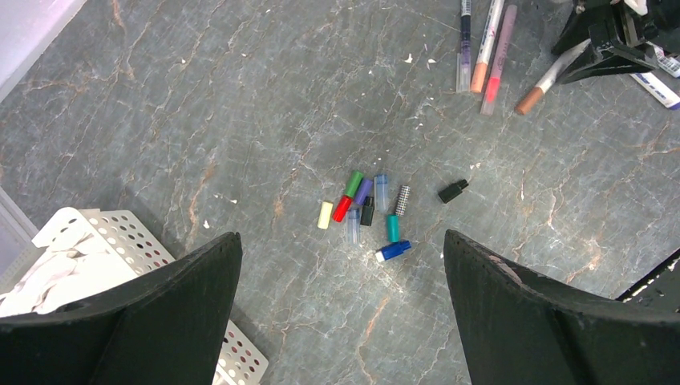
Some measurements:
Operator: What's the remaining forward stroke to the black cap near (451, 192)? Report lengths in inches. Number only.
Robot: 6.4
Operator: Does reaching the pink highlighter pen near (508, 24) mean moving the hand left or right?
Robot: right
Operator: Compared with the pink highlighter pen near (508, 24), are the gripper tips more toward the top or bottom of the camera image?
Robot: bottom
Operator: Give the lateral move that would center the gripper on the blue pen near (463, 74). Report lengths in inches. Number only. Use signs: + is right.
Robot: 5.3
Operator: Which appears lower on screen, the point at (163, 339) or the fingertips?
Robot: the point at (163, 339)
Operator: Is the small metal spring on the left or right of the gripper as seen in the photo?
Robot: right
